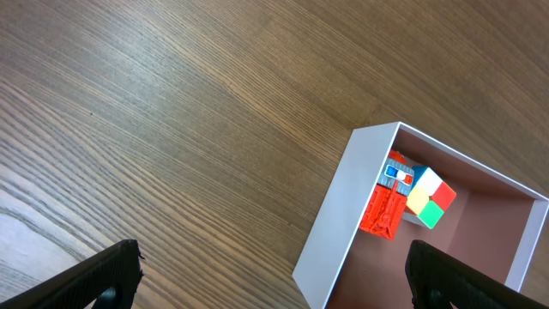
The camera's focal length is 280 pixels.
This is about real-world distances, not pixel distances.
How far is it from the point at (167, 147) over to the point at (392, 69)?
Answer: about 0.286 meters
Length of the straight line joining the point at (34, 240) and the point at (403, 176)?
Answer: about 0.377 meters
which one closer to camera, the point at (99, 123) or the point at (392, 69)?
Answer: the point at (99, 123)
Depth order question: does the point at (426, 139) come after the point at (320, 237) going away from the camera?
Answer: no
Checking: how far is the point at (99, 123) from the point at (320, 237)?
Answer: about 0.262 meters
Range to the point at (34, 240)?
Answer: about 0.279 meters
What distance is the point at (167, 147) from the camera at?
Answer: about 0.301 meters
